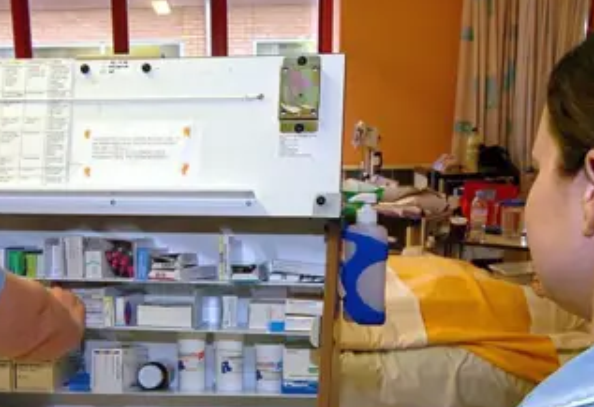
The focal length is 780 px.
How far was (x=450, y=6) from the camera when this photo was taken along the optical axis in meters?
5.00

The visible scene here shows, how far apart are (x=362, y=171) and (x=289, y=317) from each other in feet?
7.67

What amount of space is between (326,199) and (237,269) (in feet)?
0.85

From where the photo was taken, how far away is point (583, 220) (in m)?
0.63

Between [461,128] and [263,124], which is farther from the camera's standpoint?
[461,128]

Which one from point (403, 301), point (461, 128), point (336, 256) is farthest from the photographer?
point (461, 128)

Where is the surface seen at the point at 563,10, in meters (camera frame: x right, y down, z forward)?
(1.42, -1.03, 4.57)

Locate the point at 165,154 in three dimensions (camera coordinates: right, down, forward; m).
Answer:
(-0.23, -0.09, 1.37)

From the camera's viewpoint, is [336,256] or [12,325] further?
[336,256]

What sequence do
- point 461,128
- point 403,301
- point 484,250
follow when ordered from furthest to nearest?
point 461,128 > point 484,250 > point 403,301

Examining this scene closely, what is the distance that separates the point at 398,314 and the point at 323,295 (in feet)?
3.45

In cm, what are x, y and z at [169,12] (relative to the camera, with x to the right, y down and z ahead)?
(-90, -132, 555)

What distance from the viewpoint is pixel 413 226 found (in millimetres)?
3728

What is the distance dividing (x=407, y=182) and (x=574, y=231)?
406cm

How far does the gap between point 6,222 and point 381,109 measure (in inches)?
148

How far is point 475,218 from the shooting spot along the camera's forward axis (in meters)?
3.80

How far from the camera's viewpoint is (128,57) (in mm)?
1416

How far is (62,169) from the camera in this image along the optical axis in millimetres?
1366

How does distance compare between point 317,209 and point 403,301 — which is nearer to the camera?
point 317,209

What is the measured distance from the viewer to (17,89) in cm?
141

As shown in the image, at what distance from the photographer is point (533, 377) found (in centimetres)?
236

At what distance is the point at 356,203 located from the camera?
1.43 m

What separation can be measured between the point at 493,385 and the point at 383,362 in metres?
0.32
